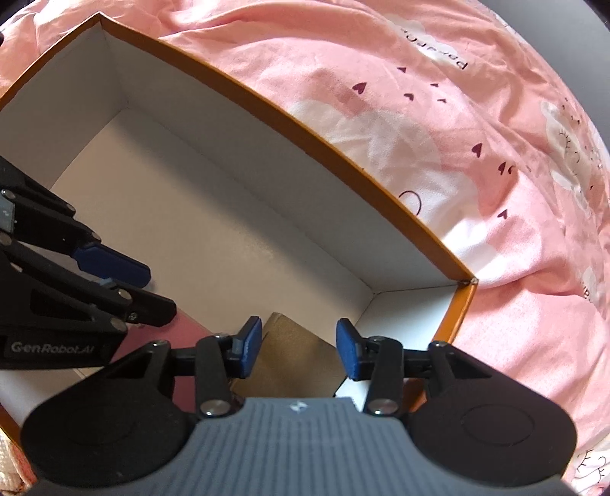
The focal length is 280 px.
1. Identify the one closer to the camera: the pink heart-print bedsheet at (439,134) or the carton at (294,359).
Going with the carton.
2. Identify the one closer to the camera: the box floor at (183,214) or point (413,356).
Going with point (413,356).
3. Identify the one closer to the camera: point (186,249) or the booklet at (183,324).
Going with the booklet at (183,324).
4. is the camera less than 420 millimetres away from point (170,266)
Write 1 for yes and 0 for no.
1
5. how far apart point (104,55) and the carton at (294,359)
It comes to 26.4 centimetres.
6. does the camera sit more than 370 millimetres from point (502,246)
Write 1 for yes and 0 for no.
0
